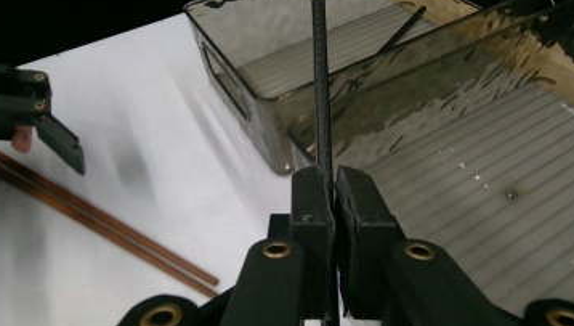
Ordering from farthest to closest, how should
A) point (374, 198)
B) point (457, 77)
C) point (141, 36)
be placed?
point (141, 36)
point (457, 77)
point (374, 198)

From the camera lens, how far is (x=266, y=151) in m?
0.256

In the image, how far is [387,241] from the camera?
0.231 ft

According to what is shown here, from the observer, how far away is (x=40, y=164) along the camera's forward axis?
0.301 meters

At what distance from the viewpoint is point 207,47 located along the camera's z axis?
0.894ft

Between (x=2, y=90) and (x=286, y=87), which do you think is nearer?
(x=2, y=90)

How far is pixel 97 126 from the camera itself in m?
0.328

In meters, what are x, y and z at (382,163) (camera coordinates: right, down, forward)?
(0.073, 0.000, 0.264)

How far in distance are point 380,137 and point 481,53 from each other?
9.0cm

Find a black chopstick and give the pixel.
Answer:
[321, 81]

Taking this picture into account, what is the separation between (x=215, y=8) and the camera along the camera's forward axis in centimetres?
31.3

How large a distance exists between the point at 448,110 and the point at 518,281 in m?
0.132

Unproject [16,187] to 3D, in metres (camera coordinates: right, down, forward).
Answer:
(-0.220, 0.020, 0.285)

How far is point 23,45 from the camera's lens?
0.457 metres

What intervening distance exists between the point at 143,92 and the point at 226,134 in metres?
0.115

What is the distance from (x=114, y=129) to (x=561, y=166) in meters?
0.366

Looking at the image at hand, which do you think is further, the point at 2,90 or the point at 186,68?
the point at 186,68

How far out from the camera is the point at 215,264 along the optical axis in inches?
8.93
